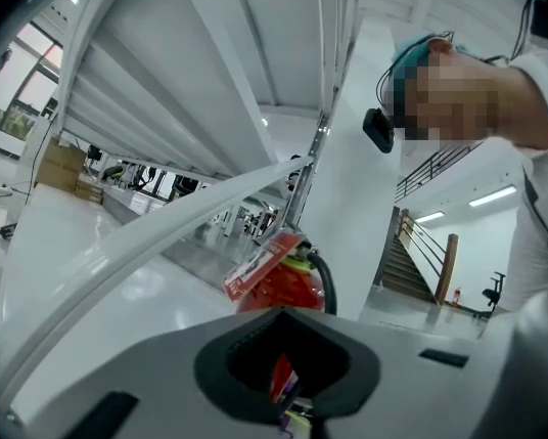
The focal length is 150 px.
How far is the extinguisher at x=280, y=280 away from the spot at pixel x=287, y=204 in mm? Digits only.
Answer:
358
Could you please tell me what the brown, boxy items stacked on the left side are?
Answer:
Cardboard boxes
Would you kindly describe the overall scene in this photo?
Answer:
This is a tilted, wide-angle view of a bright indoor space with white surfaces, seen from just behind a gripper. A red fire extinguisher stands near the center beside a white column, and a person with a pixelated face is at the upper right. A staircase with railings is in the background on the right, and cardboard boxes are on the left.
